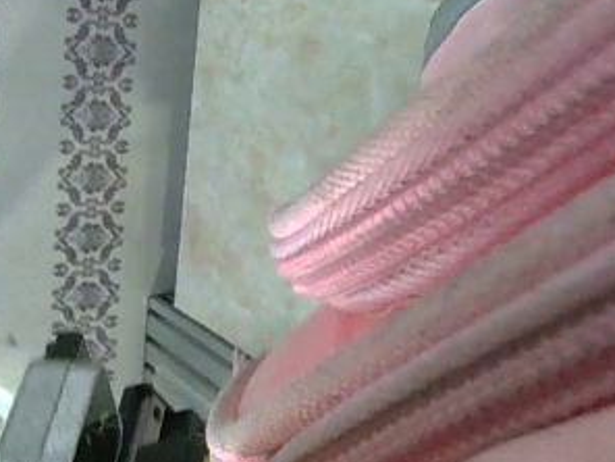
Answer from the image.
**Question:** I'd like the distance from the camera to the spot at pixel (71, 315).
A. 437 mm
B. 241 mm
C. 792 mm
**Answer:** C

**Question:** From the camera's viewpoint, is the spot at pixel (165, 165) closer in than the spot at pixel (318, 100)?
A. No
B. Yes
**Answer:** A

**Question:** Say the depth of the spot at pixel (582, 406).
A. 71 mm
B. 37 mm
C. 136 mm
D. 260 mm
**Answer:** A

**Question:** What's the distance from my viewpoint to the spot at pixel (9, 315)?
A. 753 mm
B. 1610 mm
**Answer:** A

**Question:** distance the spot at pixel (318, 100) and the spot at pixel (17, 94)
A. 164 mm
B. 283 mm
**Answer:** B

**Question:** Can you tell how far the spot at pixel (17, 94) is from the camera?
A. 336 mm
B. 160 mm
C. 1477 mm
D. 704 mm
**Answer:** D

